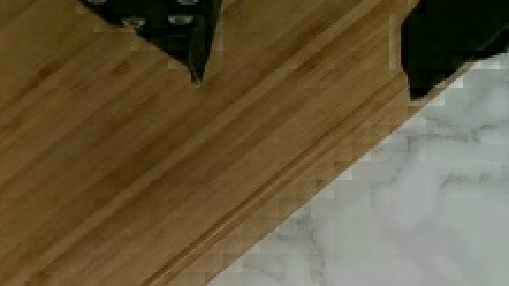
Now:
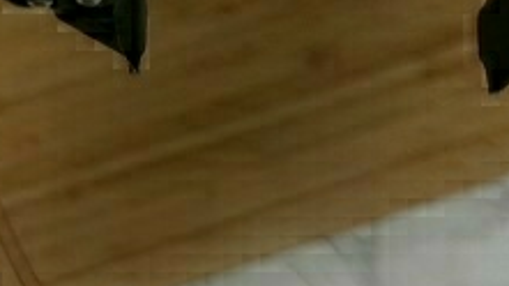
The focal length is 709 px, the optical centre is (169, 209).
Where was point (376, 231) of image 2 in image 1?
[308, 209]
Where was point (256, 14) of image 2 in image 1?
[138, 65]
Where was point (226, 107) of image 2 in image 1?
[142, 153]
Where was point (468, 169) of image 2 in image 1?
[360, 130]
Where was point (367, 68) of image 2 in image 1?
[246, 77]
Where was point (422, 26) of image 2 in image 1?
[278, 25]
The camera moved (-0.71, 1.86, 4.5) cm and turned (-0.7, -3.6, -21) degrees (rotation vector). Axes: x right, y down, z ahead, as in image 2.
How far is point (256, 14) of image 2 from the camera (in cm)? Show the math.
Same point in image 1: (138, 65)
Lens distortion: small
Corrected for the turn = (138, 65) rotated by (0.7, 3.6, 21) degrees = (237, 62)
Shift in y = 62 − 14 = 48 px
Pixels from centre = 62 − 209 = -147 px
Depth = (focal length × move down − pixels from centre × move ahead) ÷ shift = (709 × 1.86 − (-147) × 4.5) ÷ 48 = (1318.74 − (-661.5)) ÷ 48 = 1980.24 ÷ 48 = 41.3 cm
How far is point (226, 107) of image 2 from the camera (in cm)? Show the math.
Same point in image 1: (142, 153)
Lens distortion: small
Corrected for the turn = (142, 153) rotated by (0.7, 3.6, 21) degrees = (209, 147)
Shift in y = 147 − 107 = 40 px
Pixels from centre = 147 − 209 = -62 px
Depth = (focal length × move down − pixels from centre × move ahead) ÷ shift = (709 × 1.86 − (-62) × 4.5) ÷ 40 = (1318.74 − (-279)) ÷ 40 = 1597.74 ÷ 40 = 39.9 cm
